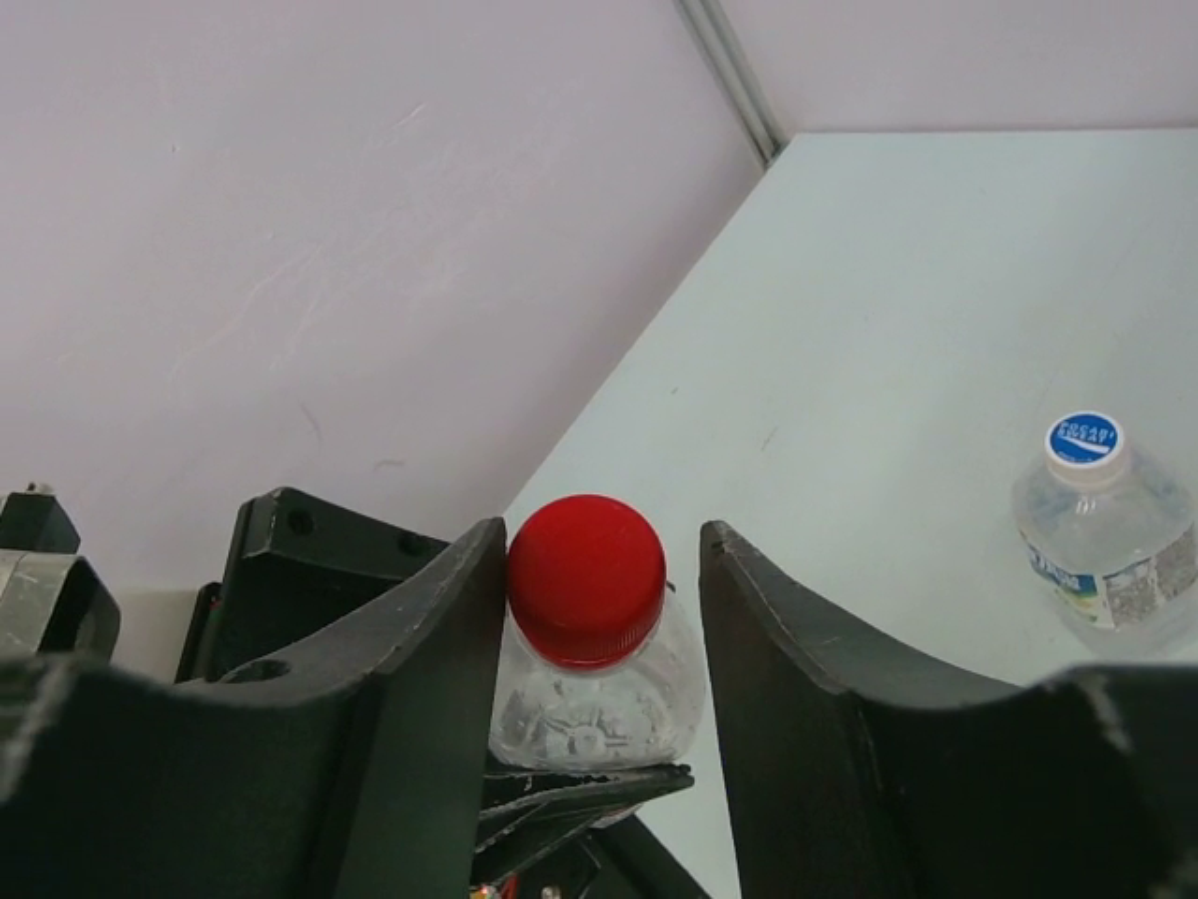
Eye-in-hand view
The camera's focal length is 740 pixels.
Q: The red cap seen at (588, 557) width?
A: Roughly 2.9 cm
Q: Not the pixel distance, the real one: how far is the red cap seen at (588, 557) from the white cap seen at (1088, 450)?
A: Roughly 26.1 cm
